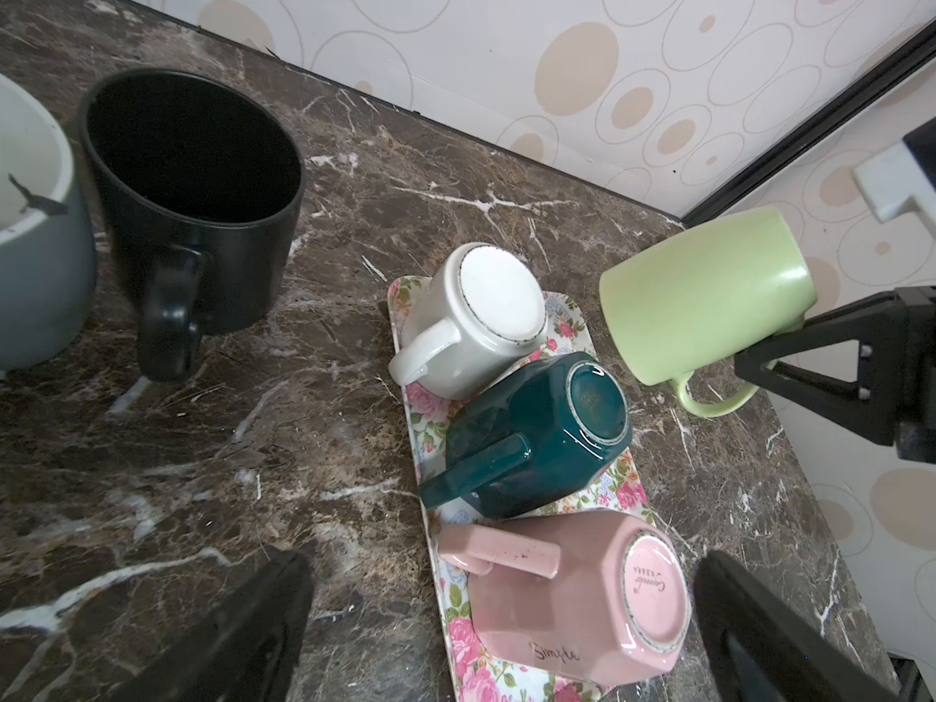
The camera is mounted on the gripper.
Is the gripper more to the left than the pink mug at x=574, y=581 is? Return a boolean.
True

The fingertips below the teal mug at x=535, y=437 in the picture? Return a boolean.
True.

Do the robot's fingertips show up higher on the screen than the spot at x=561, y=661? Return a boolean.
True.

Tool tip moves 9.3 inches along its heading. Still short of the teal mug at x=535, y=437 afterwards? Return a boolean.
False

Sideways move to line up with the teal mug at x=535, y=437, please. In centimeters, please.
Right by 2.0 centimeters.

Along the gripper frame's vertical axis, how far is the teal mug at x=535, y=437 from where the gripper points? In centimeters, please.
Down by 4.5 centimeters.

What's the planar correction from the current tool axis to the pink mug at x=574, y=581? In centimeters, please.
Right by 3.6 centimeters, down by 8.7 centimeters.

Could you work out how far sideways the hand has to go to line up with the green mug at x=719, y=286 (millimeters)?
Right by 125 millimeters.

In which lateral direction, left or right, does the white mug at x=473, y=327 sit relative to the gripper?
Left.

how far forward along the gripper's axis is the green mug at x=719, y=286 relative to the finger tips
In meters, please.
0.150 meters.

